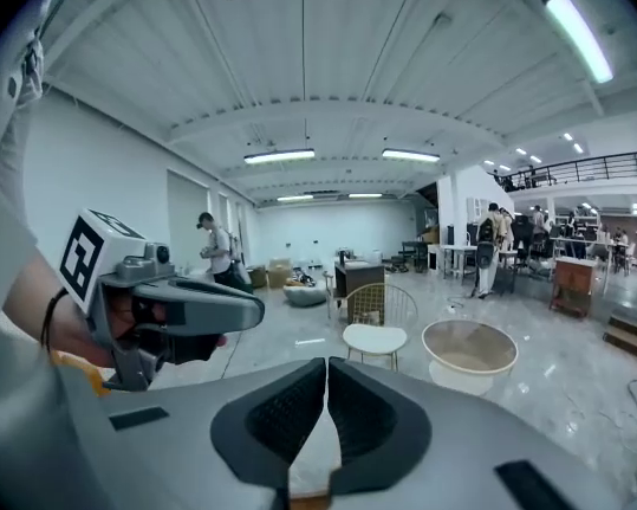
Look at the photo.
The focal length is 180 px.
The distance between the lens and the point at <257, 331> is 7 ft.
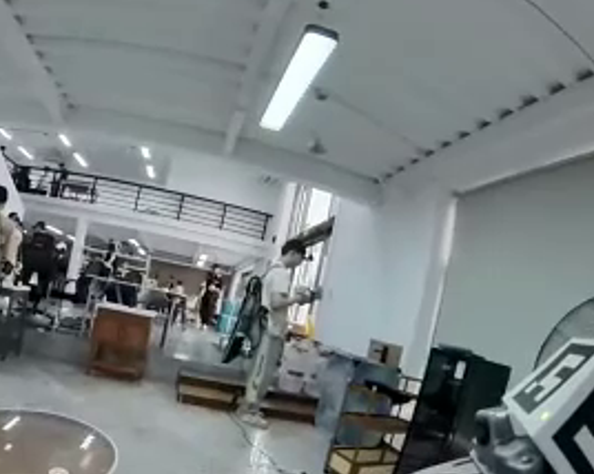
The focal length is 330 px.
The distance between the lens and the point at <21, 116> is 10 ft.
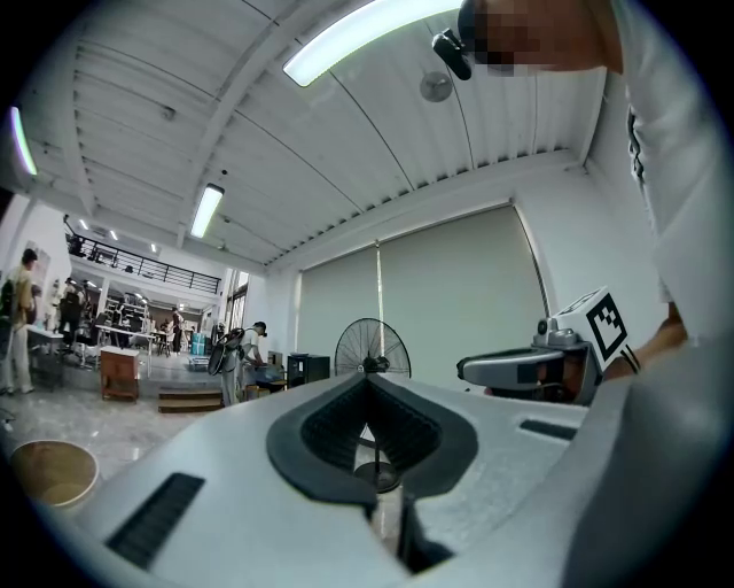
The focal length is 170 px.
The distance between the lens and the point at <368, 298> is 8 ft.
